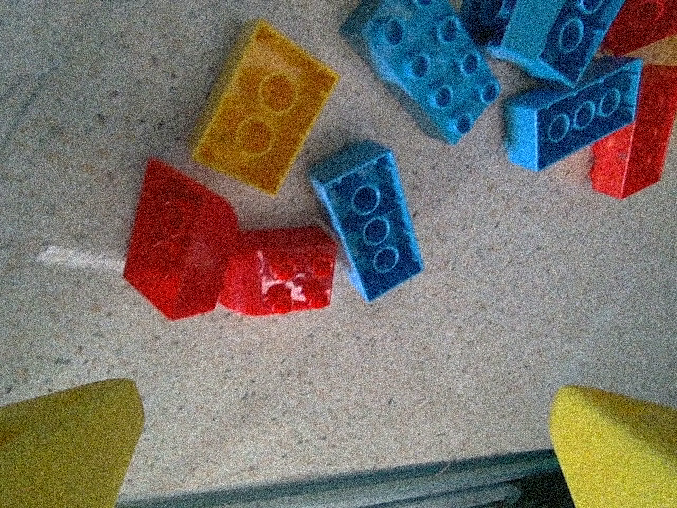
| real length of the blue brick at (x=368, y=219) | 6.7 cm |
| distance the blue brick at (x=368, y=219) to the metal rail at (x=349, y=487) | 22.2 cm |
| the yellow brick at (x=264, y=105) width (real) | 3.3 cm |
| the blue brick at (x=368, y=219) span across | 3.3 cm |
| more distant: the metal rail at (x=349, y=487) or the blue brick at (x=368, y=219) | The metal rail |
